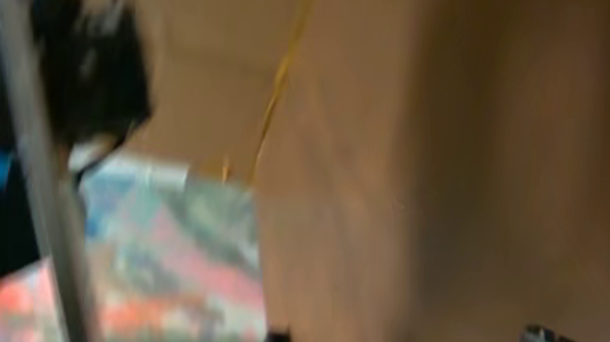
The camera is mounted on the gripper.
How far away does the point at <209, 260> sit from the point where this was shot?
Approx. 95.1 cm
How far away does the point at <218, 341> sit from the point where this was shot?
Approx. 107.4 cm
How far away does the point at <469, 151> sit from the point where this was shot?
Approx. 29.6 cm
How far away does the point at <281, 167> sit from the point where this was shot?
Approx. 66.9 cm
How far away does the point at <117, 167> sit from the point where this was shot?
Approx. 81.7 cm
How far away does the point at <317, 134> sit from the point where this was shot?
Approx. 55.7 cm
